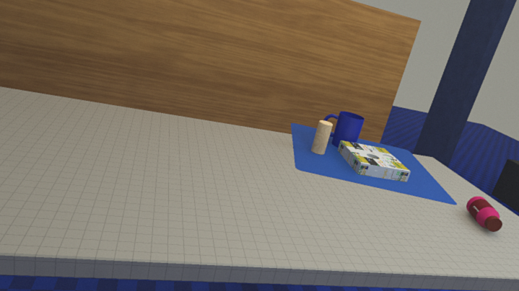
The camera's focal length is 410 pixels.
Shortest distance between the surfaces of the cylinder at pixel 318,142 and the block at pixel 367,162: 5.3 centimeters
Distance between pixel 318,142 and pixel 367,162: 13.2 centimeters
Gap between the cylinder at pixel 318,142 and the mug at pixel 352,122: 8.6 centimeters
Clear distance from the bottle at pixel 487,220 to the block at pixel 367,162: 15.0 centimeters
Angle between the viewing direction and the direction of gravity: 72°
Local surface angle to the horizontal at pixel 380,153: 1°
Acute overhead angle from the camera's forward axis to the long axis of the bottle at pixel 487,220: 2°
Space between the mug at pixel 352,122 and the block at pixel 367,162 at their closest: 1.4 centimeters
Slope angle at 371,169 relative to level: 90°
